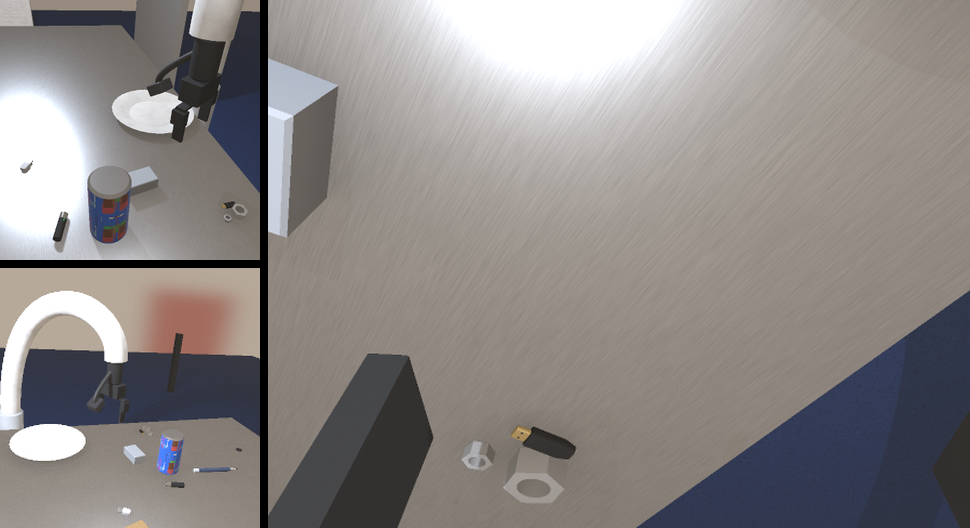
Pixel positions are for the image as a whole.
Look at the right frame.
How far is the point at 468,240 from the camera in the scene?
0.18m

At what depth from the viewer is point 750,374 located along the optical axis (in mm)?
219

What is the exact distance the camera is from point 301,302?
20.0cm

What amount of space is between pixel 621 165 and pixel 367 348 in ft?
0.44

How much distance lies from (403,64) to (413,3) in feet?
0.06

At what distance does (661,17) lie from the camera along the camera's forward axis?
13.8cm

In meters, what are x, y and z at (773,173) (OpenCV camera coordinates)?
(0.049, -0.028, 0.164)

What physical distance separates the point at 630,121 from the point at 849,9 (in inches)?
2.55

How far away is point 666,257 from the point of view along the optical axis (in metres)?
0.18

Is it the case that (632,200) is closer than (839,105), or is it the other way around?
(839,105)

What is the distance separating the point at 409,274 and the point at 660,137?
0.343ft

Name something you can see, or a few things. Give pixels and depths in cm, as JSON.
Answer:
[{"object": "nut", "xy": [535, 469], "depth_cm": 24.3}, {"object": "plug", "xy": [544, 443], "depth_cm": 24.0}]

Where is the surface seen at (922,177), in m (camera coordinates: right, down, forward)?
(0.096, -0.027, 0.163)

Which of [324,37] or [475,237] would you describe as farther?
[475,237]

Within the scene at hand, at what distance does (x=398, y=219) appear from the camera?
0.18 meters

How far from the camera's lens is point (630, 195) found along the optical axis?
170 mm

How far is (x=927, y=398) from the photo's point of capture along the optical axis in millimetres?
1164

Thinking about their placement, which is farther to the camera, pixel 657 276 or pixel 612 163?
pixel 657 276
